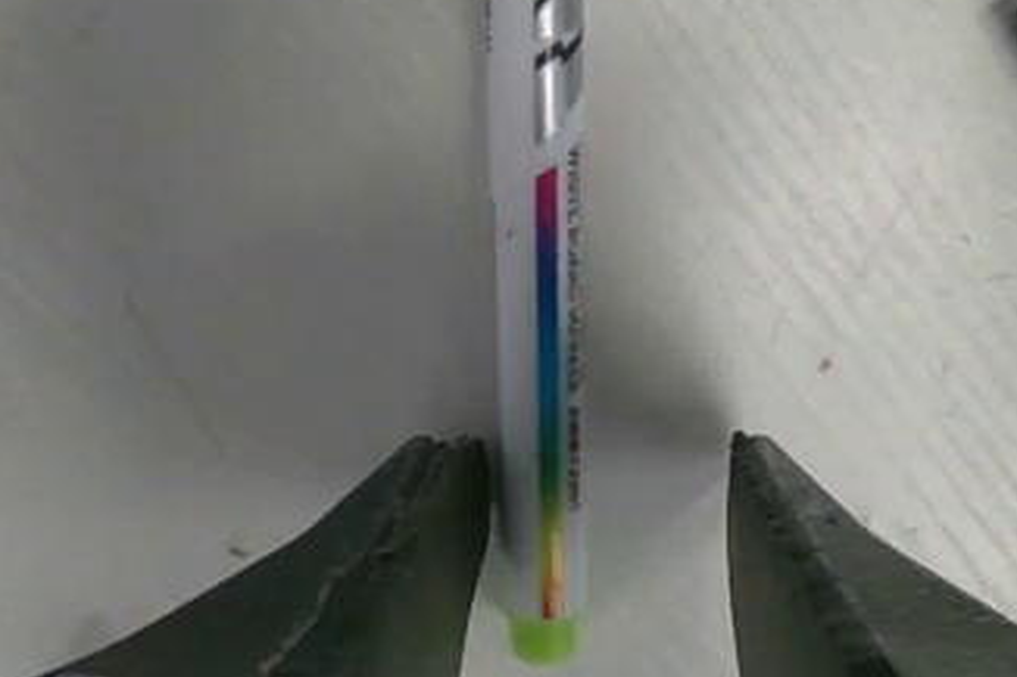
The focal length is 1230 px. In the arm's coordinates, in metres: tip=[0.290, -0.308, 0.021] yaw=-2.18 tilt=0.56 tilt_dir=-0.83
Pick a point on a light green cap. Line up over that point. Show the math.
Light green cap: at (541, 644)
Spot straight below the gripper: (590, 449)
Offset right in the picture ≈ -0.007 m
Offset up in the picture ≈ -0.025 m
Picture right, in the arm's axes = (cos(yaw), sin(yaw)) = (cos(-2.18), sin(-2.18)) = (-0.572, -0.820)
Picture up, in the arm's axes = (-sin(yaw), cos(yaw)) = (0.820, -0.572)
Move = offset right × picture right + offset up × picture up = -0.007 × (-0.572, -0.820) + (-0.025) × (0.820, -0.572) = (-0.016, 0.020) m
New position = tip + move = (0.290, -0.308) + (-0.016, 0.020) = (0.274, -0.288) m
Distance to move = √((-0.016)² + 0.020²) = 0.026 m
Already lined up (within 0.02 m)? 0.026 ≥ 0.02, so no
